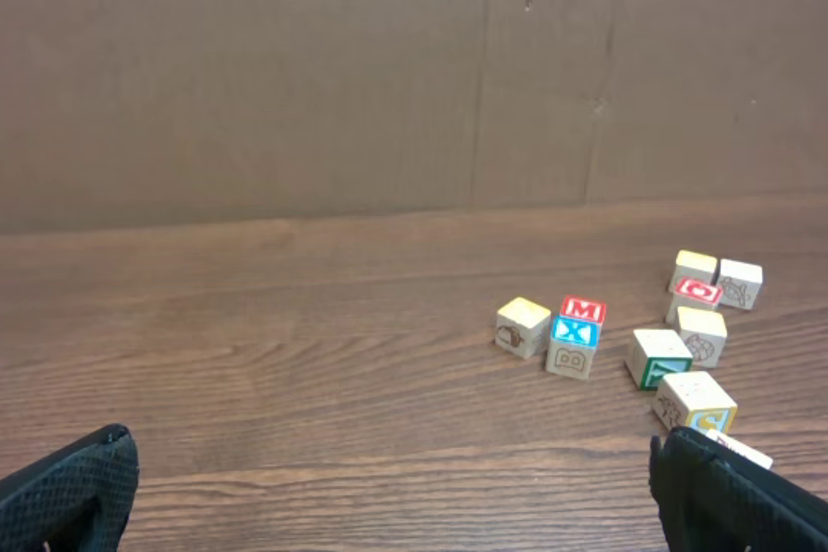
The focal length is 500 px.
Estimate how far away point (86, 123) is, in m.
0.561
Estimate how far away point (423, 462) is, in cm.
29.4
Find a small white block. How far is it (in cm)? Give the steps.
Location: (741, 275)
Endpoints: (735, 305), (743, 263)
Size in the image = √((743 - 735)² + (305 - 263)²) = 43 px
Real size ≈ 3.7 cm
Depth = focal length · real size / size in the image = 500 · 3.7 / 43 = 43.0 cm
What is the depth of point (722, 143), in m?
0.620
